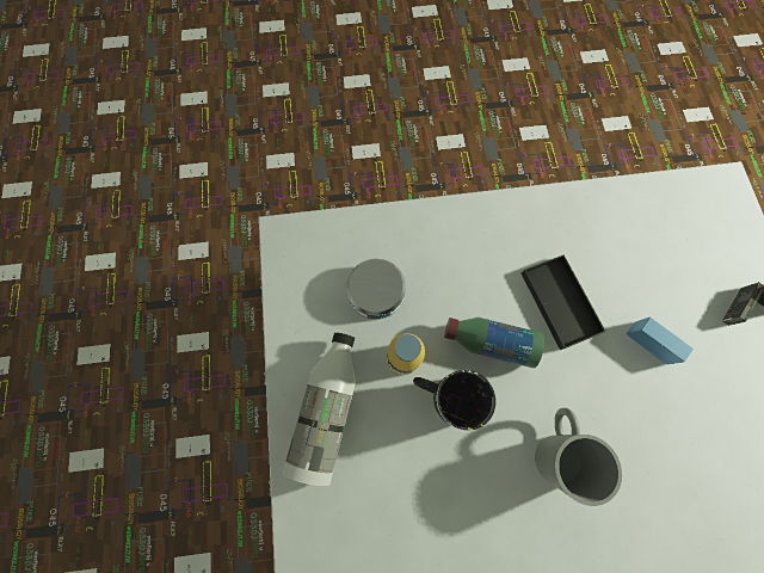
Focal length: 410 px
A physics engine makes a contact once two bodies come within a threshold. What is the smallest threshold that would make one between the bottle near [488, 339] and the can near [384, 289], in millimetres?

70 millimeters

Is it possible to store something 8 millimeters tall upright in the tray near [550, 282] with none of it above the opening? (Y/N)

Y

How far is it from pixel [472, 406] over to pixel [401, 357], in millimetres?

168 millimeters

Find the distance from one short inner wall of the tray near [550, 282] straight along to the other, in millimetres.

122 millimeters

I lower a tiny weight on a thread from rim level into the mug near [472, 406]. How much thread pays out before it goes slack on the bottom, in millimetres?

76 millimeters

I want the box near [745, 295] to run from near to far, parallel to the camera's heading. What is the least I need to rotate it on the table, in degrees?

39°

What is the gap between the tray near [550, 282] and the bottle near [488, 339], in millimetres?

27 millimeters

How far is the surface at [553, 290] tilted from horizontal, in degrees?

0°

